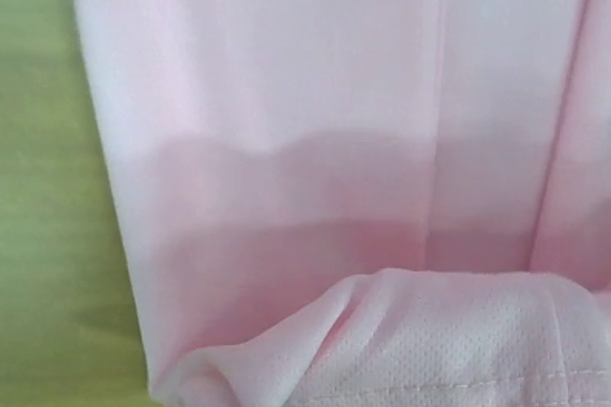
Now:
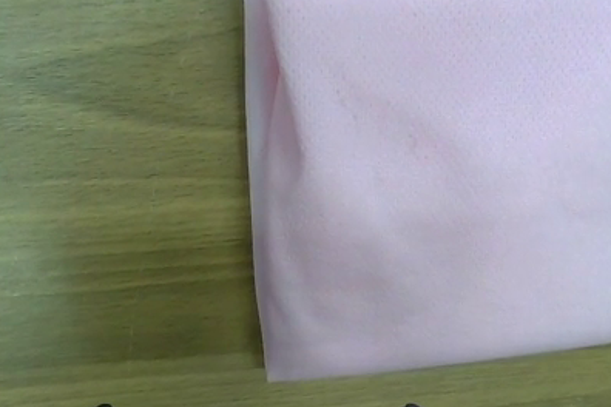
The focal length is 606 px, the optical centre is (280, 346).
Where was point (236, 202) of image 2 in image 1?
hidden
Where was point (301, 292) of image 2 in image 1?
out of view
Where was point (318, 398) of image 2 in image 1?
out of view
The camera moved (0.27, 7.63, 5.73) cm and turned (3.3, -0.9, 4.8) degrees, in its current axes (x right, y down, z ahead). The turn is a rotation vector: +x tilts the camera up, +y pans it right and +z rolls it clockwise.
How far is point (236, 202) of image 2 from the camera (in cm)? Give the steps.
Same point in image 1: hidden, so can't triangulate
Depth ≈ 17.0 cm
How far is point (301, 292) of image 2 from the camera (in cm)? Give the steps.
Same point in image 1: out of view, so can't triangulate
Depth ≈ 17.8 cm
